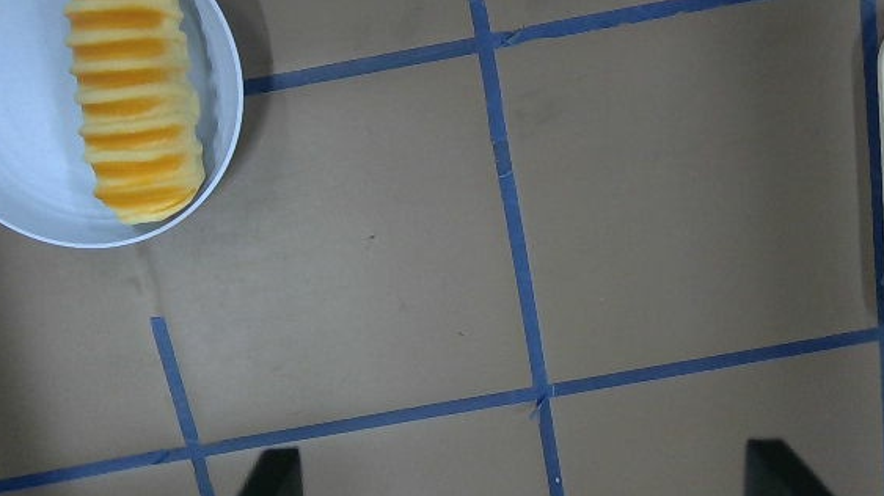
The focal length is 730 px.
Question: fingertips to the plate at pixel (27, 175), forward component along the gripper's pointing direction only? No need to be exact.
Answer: 12 inches

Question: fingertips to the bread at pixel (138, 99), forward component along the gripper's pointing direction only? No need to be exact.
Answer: 11 inches

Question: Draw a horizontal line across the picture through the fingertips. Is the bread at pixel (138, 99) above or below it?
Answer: above

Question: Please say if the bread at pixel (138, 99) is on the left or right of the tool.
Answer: left

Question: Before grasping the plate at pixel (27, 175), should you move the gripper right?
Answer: no

